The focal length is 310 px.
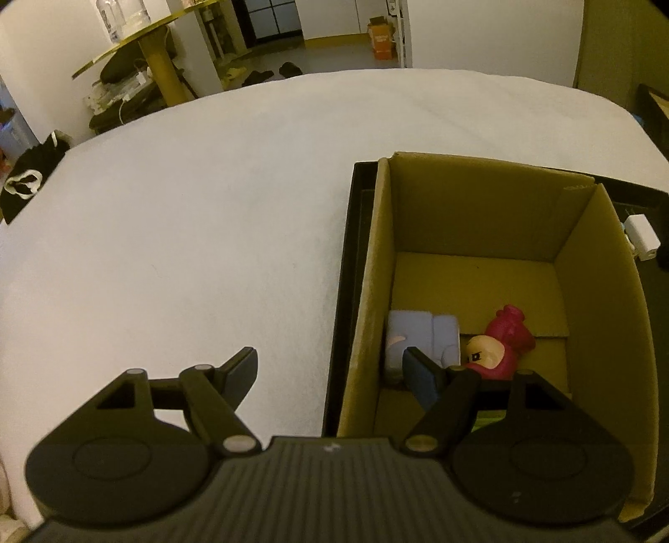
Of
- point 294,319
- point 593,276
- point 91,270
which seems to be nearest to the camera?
point 593,276

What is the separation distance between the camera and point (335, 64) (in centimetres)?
168.8

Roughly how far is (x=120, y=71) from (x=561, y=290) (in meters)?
1.79

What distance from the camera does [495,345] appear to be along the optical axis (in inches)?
6.23

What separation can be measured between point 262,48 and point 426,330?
10.385 feet

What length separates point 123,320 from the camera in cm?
26.5

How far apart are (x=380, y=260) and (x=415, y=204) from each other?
0.07 m

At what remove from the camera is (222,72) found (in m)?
1.98

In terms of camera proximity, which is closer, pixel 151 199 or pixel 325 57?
pixel 151 199

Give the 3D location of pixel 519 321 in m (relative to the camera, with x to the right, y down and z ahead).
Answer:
(0.117, 0.026, 0.166)

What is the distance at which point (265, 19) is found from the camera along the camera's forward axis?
216.6 centimetres

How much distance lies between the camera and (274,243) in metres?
0.28

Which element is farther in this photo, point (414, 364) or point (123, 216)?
point (123, 216)

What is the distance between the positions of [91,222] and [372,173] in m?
0.44

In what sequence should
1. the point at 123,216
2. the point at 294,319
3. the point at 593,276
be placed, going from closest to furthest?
the point at 593,276
the point at 294,319
the point at 123,216

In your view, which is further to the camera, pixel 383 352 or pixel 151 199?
pixel 151 199

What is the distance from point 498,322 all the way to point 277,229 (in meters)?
0.21

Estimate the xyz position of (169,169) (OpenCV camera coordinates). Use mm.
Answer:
(-246, -167, 408)

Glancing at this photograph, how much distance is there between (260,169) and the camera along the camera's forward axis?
1.170 feet

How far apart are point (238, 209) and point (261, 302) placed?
0.13 meters

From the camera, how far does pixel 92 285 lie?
30.3 cm

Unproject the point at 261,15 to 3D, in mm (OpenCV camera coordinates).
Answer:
(-673, -2539, 2135)

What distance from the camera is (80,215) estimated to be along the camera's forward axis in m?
0.41
